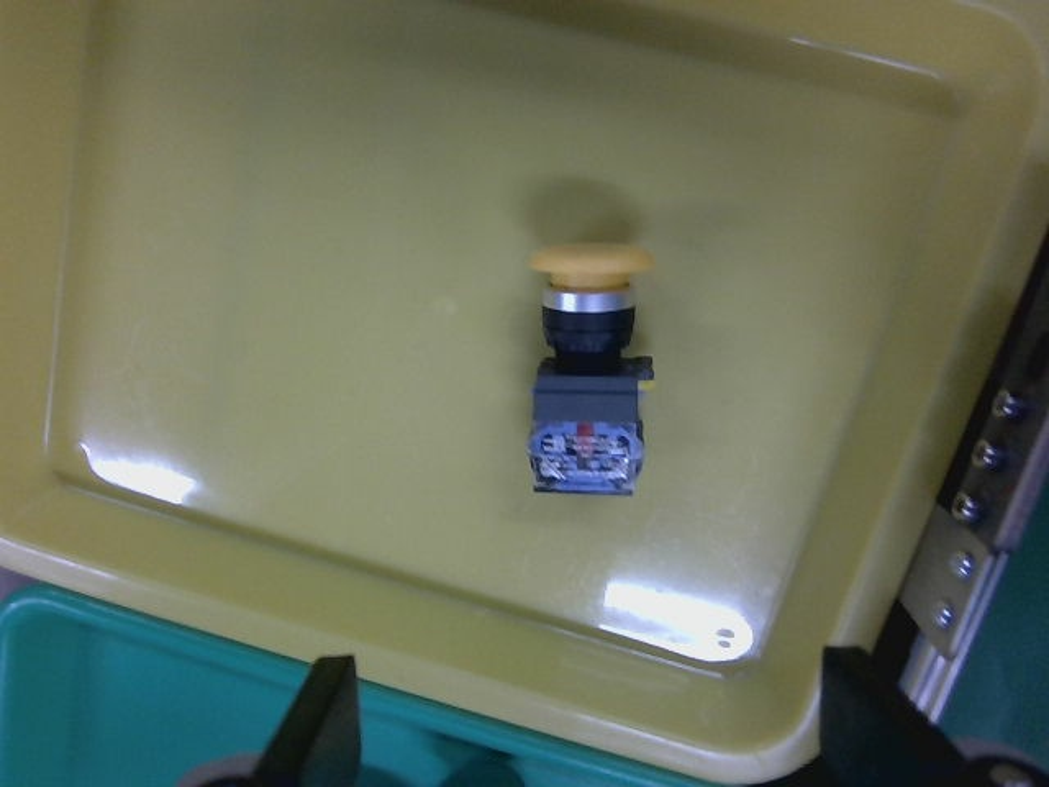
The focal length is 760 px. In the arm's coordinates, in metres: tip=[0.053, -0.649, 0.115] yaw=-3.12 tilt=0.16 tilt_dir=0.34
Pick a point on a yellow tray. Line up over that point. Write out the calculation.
Yellow tray: at (274, 212)
Going straight down, the gripper lands at: (611, 501)
Error right in the image: about -0.117 m
Error up in the image: about 0.105 m
Image right, in the arm's axes = (cos(yaw), sin(yaw)) = (cos(-3.12), sin(-3.12)) = (-1.000, -0.022)
Image up, in the arm's axes = (-sin(yaw), cos(yaw)) = (0.022, -1.000)
Move = error right * image right + error up * image up = -0.117 * (-1.000, -0.022) + 0.105 * (0.022, -1.000) = (0.119, -0.102) m
New position = tip + move = (0.053, -0.649) + (0.119, -0.102) = (0.172, -0.751) m
Distance to move = sqrt(0.119^2 + (-0.102)^2) = 0.157 m
Lined up before moving (within 0.02 m)? 0.157 >= 0.02, so no
